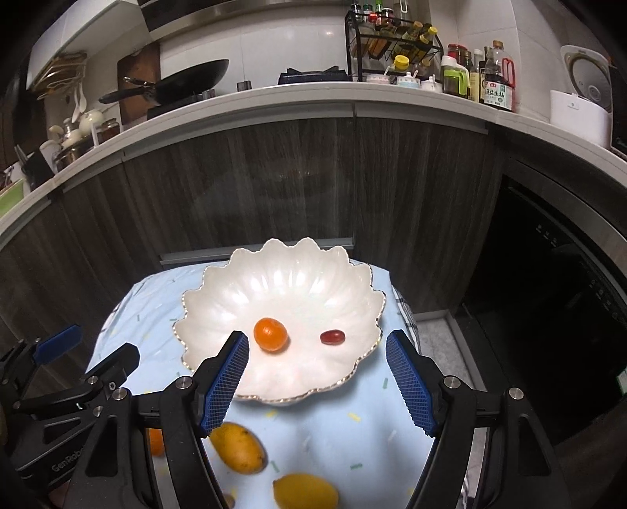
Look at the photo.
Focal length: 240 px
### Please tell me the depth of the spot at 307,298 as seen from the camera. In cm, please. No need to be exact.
39

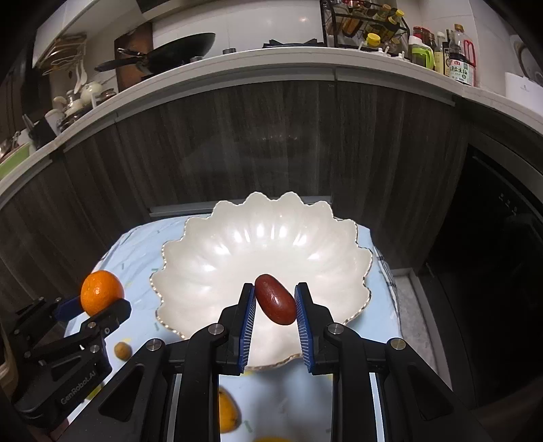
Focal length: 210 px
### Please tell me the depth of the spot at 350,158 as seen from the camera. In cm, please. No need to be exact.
48

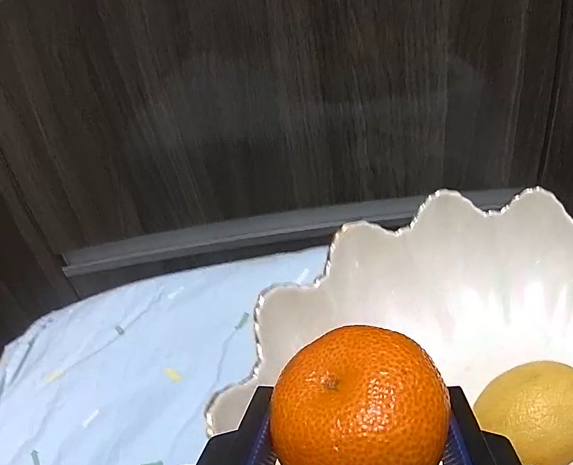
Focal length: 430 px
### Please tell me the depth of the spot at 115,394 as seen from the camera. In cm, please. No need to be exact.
25

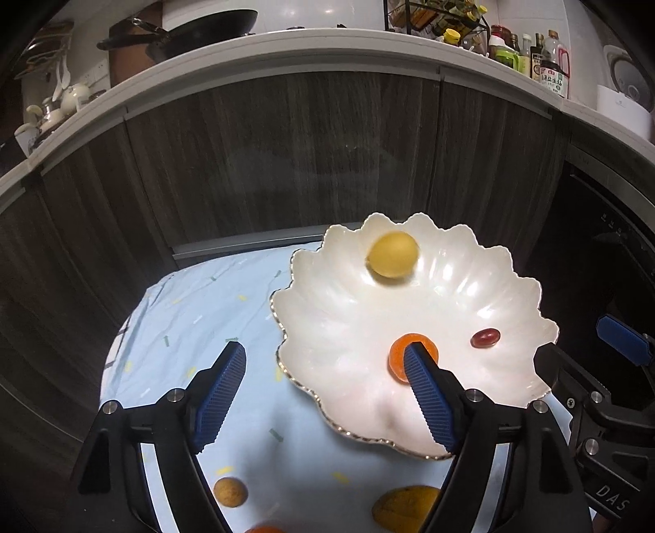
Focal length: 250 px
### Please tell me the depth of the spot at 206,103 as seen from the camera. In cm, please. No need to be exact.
31

